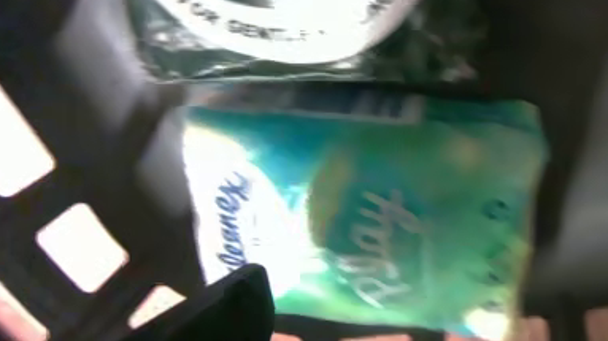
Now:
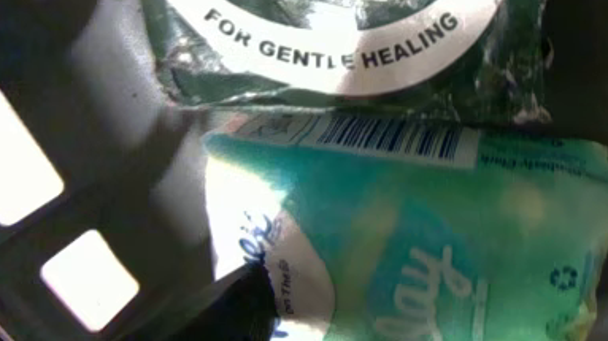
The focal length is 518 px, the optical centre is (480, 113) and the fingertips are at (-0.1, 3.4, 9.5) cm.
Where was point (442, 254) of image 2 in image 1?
[391, 197]
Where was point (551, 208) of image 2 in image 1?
[483, 153]
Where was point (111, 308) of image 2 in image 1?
[101, 272]
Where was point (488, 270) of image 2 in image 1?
[433, 208]
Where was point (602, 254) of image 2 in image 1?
[531, 191]
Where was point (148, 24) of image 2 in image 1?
[129, 8]
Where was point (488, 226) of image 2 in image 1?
[430, 170]
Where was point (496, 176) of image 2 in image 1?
[436, 130]
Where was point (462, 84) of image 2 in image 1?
[402, 50]
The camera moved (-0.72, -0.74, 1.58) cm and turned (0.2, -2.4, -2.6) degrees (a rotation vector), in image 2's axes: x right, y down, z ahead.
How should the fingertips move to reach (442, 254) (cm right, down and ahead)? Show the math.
Same point in image 1: (391, 197)
Lens distortion: small
Corrected for the turn = (391, 197) rotated by (-0.2, 2.4, 2.6) degrees = (409, 195)
Parallax in y = 195 - 254 = -59 px
Pixels from centre = 195 - 113 = 82 px
Depth = (focal length * move down - pixels from centre * move ahead) / parallax = (518 * (-0.74) - 82 * 1.58) / (-59) = (-383.32 - 129.56) / (-59) = -512.88 / (-59) = 8.7 cm
Right of the camera = (x - centre x) * depth / focal length = (442 - 480) * 8.7 / 518 = -0.6 cm
Down from the camera = (y - centre y) * depth / focal length = (254 - 113) * 8.7 / 518 = 2.4 cm
From the fingertips = (right, down, depth) - fingertips = (-0.6, 2.4, 8.7) - (-0.1, 3.4, 9.5) = (-0.5, -1.0, -0.8) cm
Is that point where the fingertips would close? maybe
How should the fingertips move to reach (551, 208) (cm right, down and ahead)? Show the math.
Same point in image 1: (483, 153)
Lens distortion: small
Corrected for the turn = (483, 153) rotated by (-0.2, 2.4, 2.6) degrees = (503, 155)
Parallax in y = 155 - 208 = -53 px
Pixels from centre = 155 - 113 = 42 px
Depth = (focal length * move down - pixels from centre * move ahead) / parallax = (518 * (-0.74) - 42 * 1.58) / (-53) = (-383.32 - 66.36) / (-53) = -449.68 / (-53) = 8.5 cm
Right of the camera = (x - centre x) * depth / focal length = (551 - 480) * 8.5 / 518 = 1.2 cm
Down from the camera = (y - centre y) * depth / focal length = (208 - 113) * 8.5 / 518 = 1.6 cm
From the fingertips = (right, down, depth) - fingertips = (1.2, 1.6, 8.5) - (-0.1, 3.4, 9.5) = (1.3, -1.8, -1.0) cm
Is that point where the fingertips would close? no
